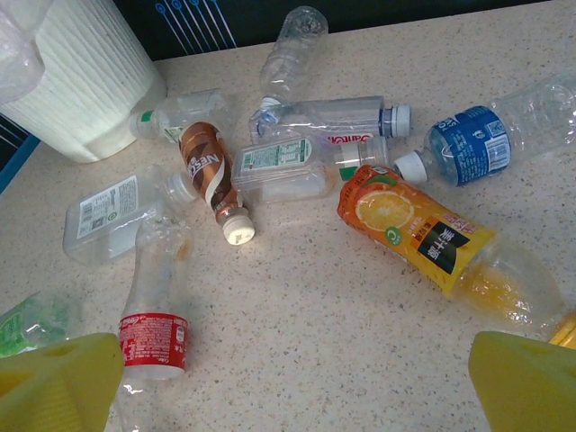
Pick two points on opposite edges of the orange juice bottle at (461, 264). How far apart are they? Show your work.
True size ≈ 5.7 cm
Edge pixels: (444, 293), (483, 227)
Size in the image = √((483 - 444)² + (293 - 227)²) = 77 px
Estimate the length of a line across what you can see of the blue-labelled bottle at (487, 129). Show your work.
True size ≈ 5.8 cm
Edge pixels: (479, 106), (503, 168)
Size in the image = √((503 - 479)² + (168 - 106)²) = 66 px
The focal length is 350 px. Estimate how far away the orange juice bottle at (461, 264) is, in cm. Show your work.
Depth = focal length · true size / size in the image = 350 · 5.7 / 77 = 25.9 cm
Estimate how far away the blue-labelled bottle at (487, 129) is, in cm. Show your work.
Depth = focal length · true size / size in the image = 350 · 5.8 / 66 = 30.8 cm
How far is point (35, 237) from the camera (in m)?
0.532
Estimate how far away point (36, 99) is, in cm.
46.1
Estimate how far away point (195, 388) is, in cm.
32.7
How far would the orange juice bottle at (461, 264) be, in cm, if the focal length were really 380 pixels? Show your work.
Depth = focal length · true size / size in the image = 380 · 5.7 / 77 = 28.1 cm
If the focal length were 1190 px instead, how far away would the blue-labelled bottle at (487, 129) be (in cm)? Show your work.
Depth = focal length · true size / size in the image = 1190 · 5.8 / 66 = 104.6 cm
